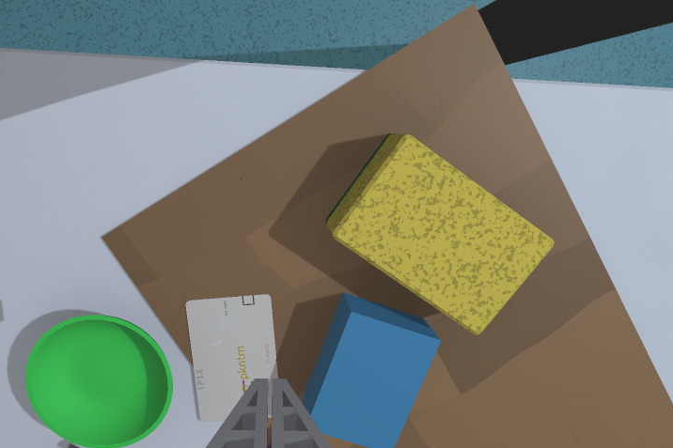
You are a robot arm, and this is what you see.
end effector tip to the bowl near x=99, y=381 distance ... 21.8 centimetres
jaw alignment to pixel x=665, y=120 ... right by 23.4 centimetres; up by 7.7 centimetres
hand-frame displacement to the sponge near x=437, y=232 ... right by 8.8 centimetres; up by 1.9 centimetres; forward by 12.8 centimetres
